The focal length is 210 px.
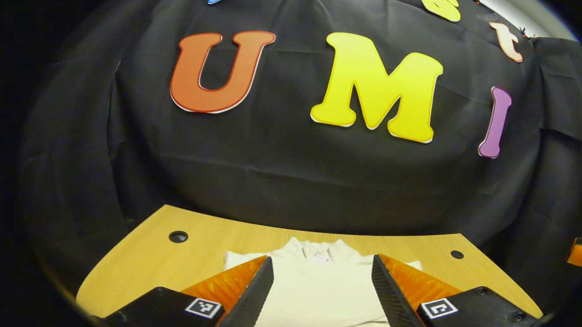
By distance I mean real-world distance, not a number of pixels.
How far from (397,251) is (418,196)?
0.191m

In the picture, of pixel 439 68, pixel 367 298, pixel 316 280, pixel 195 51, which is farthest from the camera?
pixel 195 51

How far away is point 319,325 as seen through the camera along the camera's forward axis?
0.216m

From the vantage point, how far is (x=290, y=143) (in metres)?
0.498

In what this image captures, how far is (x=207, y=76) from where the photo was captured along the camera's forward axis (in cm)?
48.7

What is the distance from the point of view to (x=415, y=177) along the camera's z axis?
0.478 meters

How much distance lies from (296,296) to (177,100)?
616mm

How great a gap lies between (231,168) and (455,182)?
65.6 cm

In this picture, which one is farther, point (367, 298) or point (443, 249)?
point (443, 249)

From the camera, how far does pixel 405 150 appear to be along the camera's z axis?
0.464 metres

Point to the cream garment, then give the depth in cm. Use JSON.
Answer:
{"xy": [320, 297], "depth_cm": 28.7}

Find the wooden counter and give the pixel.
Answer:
(138, 265)

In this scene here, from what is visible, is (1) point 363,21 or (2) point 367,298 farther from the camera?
(1) point 363,21

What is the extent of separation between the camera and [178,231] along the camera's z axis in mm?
451

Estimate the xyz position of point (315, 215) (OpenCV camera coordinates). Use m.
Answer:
(0.064, 0.160, 0.534)

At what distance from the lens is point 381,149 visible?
1.547 ft

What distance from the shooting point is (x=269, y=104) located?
0.484 m

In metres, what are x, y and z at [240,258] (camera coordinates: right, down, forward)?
(-0.117, 0.226, 0.384)

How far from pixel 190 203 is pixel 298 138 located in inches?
15.88
